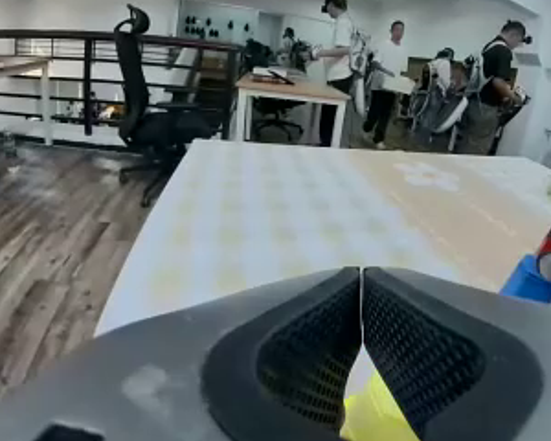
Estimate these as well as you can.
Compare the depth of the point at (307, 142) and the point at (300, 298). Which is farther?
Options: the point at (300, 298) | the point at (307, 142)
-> the point at (307, 142)
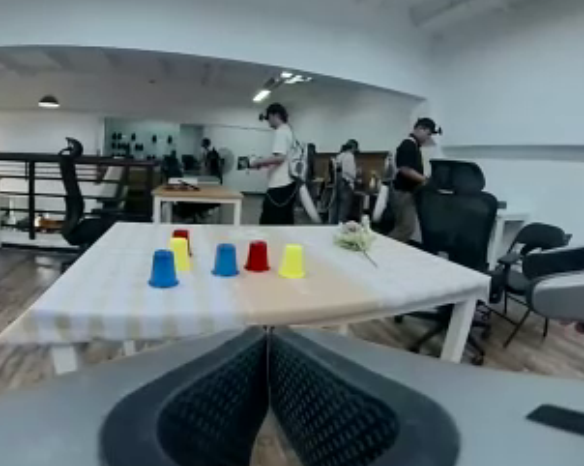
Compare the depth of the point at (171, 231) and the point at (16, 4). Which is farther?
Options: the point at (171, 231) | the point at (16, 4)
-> the point at (16, 4)
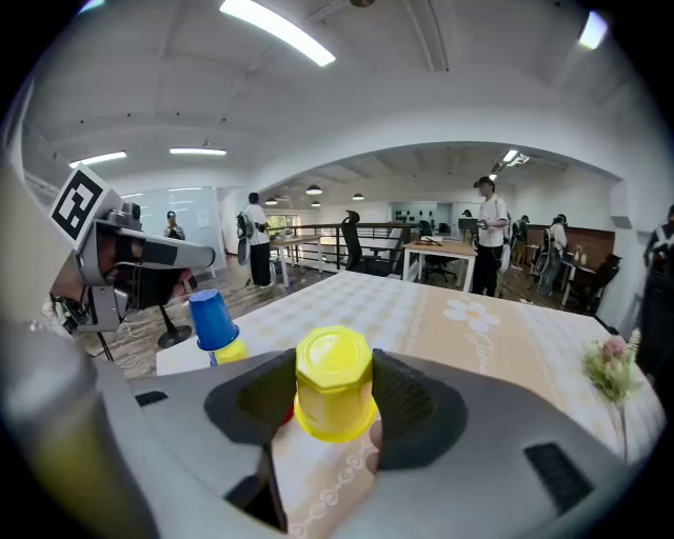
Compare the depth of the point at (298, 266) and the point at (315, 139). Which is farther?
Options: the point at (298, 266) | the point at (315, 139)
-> the point at (298, 266)
